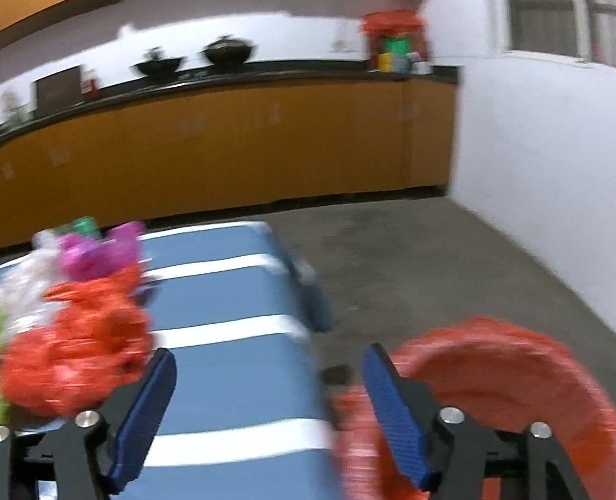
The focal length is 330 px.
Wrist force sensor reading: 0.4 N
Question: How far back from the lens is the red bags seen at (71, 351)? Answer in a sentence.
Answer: Seen from the camera, the red bags seen at (71, 351) lie at a depth of 0.7 ft.

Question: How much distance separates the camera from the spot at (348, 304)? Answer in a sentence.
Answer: From the lens, the spot at (348, 304) is about 3.8 ft away.

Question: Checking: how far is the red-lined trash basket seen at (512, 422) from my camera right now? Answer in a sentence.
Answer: The picture puts the red-lined trash basket seen at (512, 422) at a depth of 1.0 ft.

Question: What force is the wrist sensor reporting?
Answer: The wrist sensor is reporting 0.4 N.

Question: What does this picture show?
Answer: A gripper is in a kitchen-like room, facing a table with a blue-and-white striped cover and colorful plastic bags on it, with a red-lined bin beside it and a long counter behind.

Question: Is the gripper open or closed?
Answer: It is open.

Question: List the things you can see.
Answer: Gripper fingers, striped table, plastic bags, red-lined bin, counter, dark pans, window

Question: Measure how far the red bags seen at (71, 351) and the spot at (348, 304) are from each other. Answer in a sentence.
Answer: The distance from the red bags seen at (71, 351) to the spot at (348, 304) is 3.3 ft.

